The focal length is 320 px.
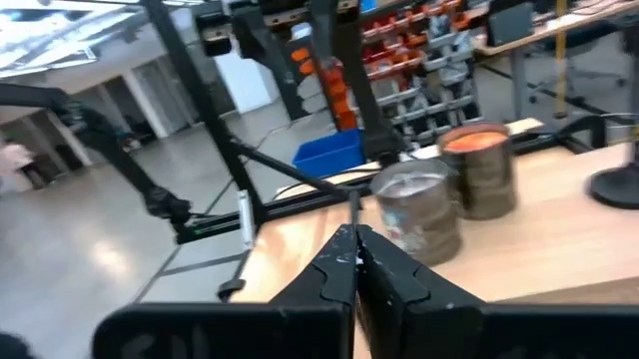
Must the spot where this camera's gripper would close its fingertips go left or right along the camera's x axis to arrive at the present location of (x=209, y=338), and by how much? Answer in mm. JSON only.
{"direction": "left", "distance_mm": 23}

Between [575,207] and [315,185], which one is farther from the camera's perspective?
[315,185]

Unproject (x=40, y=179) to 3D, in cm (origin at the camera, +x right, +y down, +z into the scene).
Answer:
(-441.9, -5.0, 505.6)

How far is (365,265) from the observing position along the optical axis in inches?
3.35

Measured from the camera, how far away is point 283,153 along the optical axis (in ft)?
12.832

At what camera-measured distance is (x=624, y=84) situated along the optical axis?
259.9 centimetres

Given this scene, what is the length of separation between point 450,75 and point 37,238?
5.114 m

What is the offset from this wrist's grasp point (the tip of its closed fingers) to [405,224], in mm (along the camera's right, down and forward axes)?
(71, 23, 204)

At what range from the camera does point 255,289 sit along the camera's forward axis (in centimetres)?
63.5

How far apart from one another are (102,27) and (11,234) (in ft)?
10.376

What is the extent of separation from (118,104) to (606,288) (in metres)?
6.287

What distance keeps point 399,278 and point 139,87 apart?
625.5 centimetres

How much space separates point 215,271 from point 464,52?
2.245 metres

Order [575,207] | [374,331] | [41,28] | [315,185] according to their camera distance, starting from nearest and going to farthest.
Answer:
[374,331], [575,207], [315,185], [41,28]

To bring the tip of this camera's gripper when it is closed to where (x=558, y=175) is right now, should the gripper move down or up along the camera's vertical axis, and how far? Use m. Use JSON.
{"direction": "up", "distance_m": 0.027}

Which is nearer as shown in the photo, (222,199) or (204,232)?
(204,232)

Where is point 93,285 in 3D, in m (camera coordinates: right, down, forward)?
(-1.890, 0.859, 2.665)

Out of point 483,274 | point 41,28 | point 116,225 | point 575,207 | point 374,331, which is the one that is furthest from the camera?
point 41,28

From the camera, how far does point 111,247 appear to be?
3.280 meters

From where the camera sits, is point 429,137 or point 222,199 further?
point 222,199

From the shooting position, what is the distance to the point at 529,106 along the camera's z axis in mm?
2661

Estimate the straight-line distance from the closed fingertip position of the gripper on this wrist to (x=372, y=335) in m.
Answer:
0.034

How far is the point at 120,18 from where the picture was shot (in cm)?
486.9

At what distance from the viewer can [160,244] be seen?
2.984 meters

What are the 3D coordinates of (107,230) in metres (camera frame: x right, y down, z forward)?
(-2.510, 0.572, 3.777)

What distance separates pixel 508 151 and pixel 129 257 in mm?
3340

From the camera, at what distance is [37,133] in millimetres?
4832
